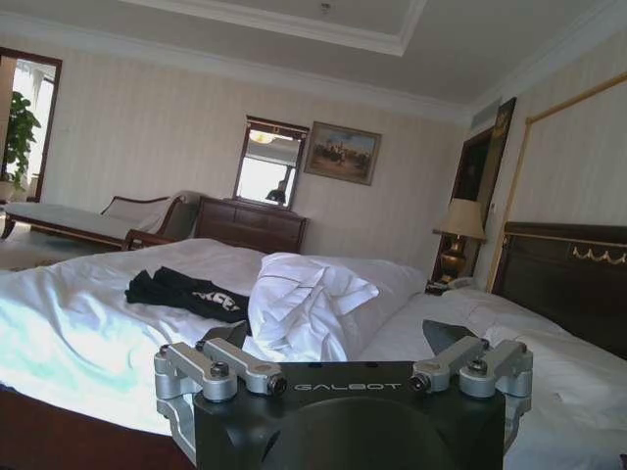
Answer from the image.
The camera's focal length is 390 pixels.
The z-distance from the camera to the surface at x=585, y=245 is 182.7 centimeters.
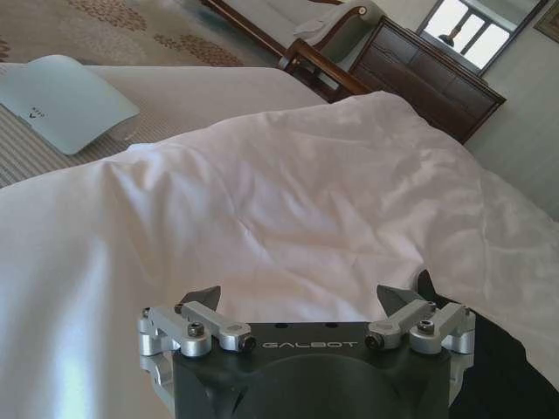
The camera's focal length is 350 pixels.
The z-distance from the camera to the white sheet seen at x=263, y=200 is 39.0 centimeters.
